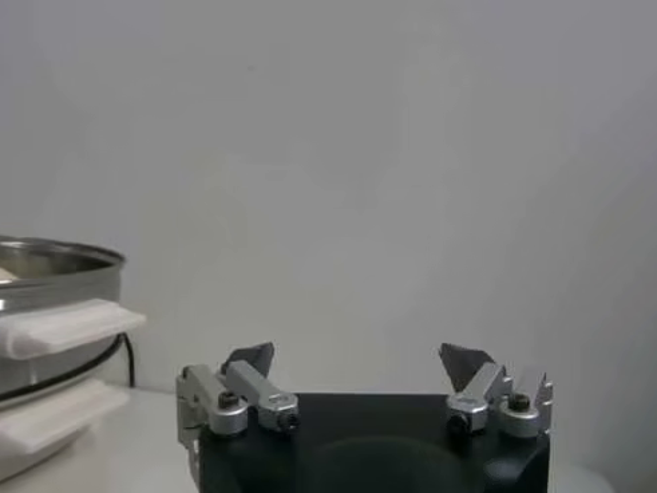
> For pixel x=28, y=338 and pixel x=609, y=137, which is farther from the camera?
[a] pixel x=609, y=137 [b] pixel x=28, y=338
[a]
> Please give distance of pixel x=92, y=200 from pixel x=577, y=441.
[a] 1103 mm [b] 733 mm [c] 1660 mm
[b]
> What depth does the camera see pixel x=92, y=200 at?
[a] 1229 mm [b] 2329 mm [c] 4411 mm [d] 649 mm
[d]
